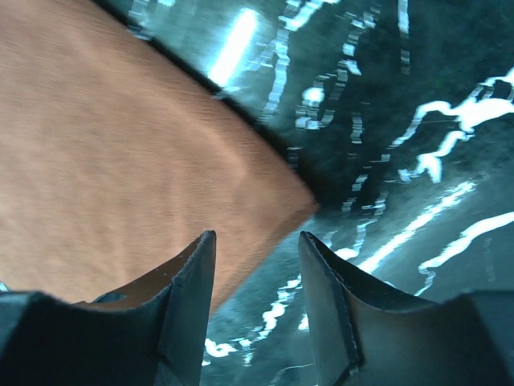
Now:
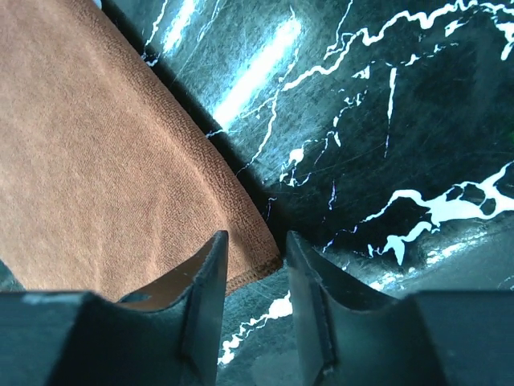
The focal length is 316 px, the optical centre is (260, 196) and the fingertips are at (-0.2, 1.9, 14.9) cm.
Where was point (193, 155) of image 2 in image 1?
[203, 119]
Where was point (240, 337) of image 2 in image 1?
[284, 302]
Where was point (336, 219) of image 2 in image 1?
[363, 152]
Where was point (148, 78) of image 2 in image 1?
[142, 51]
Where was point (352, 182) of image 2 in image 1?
[375, 109]
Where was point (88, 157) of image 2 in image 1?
[90, 153]
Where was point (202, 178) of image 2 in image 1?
[217, 140]
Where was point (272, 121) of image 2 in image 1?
[281, 65]
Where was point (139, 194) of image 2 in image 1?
[151, 177]
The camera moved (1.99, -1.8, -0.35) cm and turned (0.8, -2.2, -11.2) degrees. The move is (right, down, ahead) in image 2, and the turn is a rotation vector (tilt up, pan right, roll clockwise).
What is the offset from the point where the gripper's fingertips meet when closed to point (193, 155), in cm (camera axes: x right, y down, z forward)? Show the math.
Same point in image 1: (203, 119)
Lens distortion: small
With the camera's turn undone = (203, 119) rotated by (-0.8, 2.2, 11.2) degrees = (231, 116)
Parallax in y = 116 - 155 = -39 px
Pixels from centre = 116 - 196 = -80 px
Depth = (focal length · move down - pixels from centre · move ahead) / parallax = (316 · (-1.8) - (-80) · (-0.35)) / (-39) = (-568.8 - 28) / (-39) = -596.8 / (-39) = 15.3 cm
Right of the camera = (x - centre x) · depth / focal length = (193 - 260) · 15.3 / 316 = -3.2 cm
Down from the camera = (y - centre y) · depth / focal length = (155 - 196) · 15.3 / 316 = -2.0 cm
Offset = (right, down, depth) - fingertips = (-3.2, -2.0, 15.3) - (-0.2, 1.9, 14.9) = (-3.0, -3.9, 0.4) cm
Would closing now pinch that exact spot? no
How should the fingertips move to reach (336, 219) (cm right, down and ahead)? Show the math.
Same point in image 1: (363, 152)
Lens distortion: small
With the camera's turn undone = (363, 152) rotated by (-0.8, 2.2, 11.2) degrees = (383, 178)
Parallax in x = 383 - 336 = 47 px
Pixels from centre = 383 - 260 = 123 px
Depth = (focal length · move right - pixels from centre · move ahead) / parallax = (316 · 1.99 - 123 · (-0.35)) / 47 = (628.84 - (-43.05)) / 47 = 671.89 / 47 = 14.3 cm
Right of the camera = (x - centre x) · depth / focal length = (336 - 260) · 14.3 / 316 = 3.4 cm
Down from the camera = (y - centre y) · depth / focal length = (219 - 196) · 14.3 / 316 = 1.0 cm
Offset = (right, down, depth) - fingertips = (3.4, 1.0, 14.3) - (-0.2, 1.9, 14.9) = (3.6, -0.9, -0.6) cm
Would closing now pinch that exact spot? maybe
